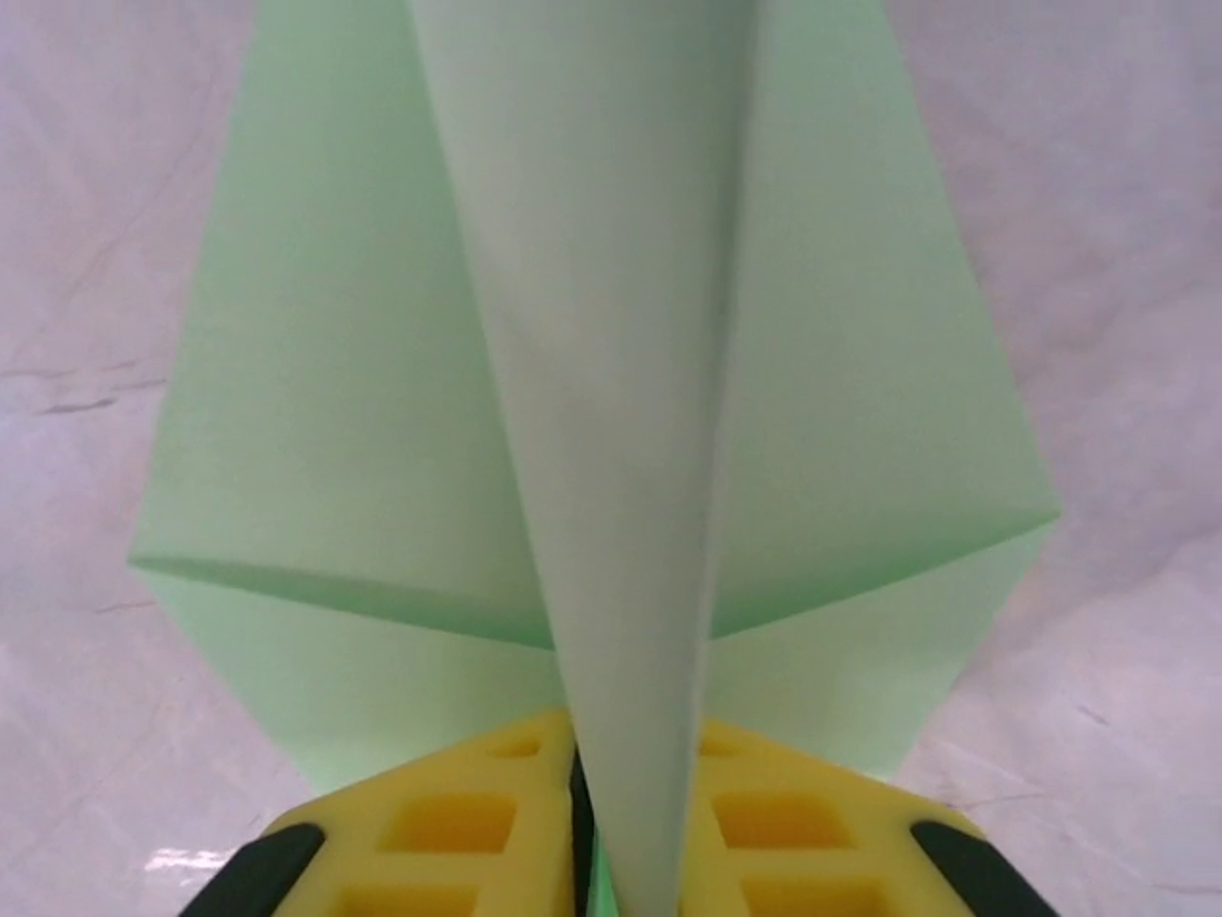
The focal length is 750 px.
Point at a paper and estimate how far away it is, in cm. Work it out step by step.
Pixel: (464, 373)
Endpoints: (187, 324), (1043, 526)
Span in the image = √((1043 − 187)² + (526 − 324)²) = 880 px
True span ≈ 10.6 cm
Depth = focal length × true span / span in the image = 750 × 10.6 / 880 = 9.0 cm
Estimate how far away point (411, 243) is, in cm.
8.4
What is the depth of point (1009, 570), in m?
0.094
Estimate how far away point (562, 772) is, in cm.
7.2
